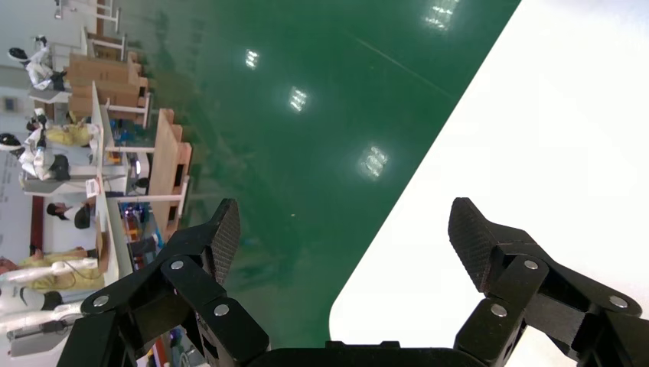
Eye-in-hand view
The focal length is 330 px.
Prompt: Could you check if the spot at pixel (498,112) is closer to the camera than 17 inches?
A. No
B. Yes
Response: B. Yes

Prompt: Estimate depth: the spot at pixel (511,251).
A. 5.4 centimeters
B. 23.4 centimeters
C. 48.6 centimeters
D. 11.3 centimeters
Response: D. 11.3 centimeters

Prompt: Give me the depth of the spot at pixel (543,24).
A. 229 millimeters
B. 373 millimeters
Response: A. 229 millimeters

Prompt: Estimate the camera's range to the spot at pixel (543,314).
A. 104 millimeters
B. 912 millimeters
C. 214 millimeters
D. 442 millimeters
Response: A. 104 millimeters

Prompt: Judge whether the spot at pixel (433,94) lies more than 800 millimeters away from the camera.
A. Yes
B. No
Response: B. No

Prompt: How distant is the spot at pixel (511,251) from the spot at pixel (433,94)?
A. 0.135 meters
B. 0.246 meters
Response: B. 0.246 meters

